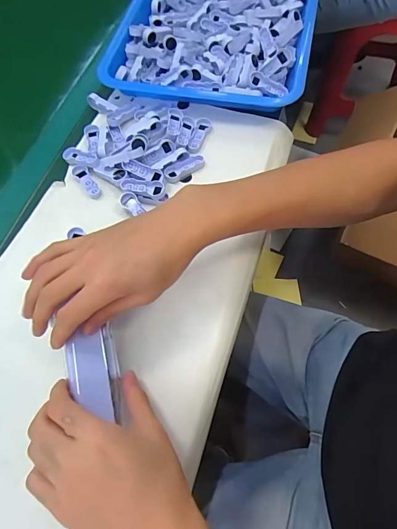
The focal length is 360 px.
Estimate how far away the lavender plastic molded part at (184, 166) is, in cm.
42.2
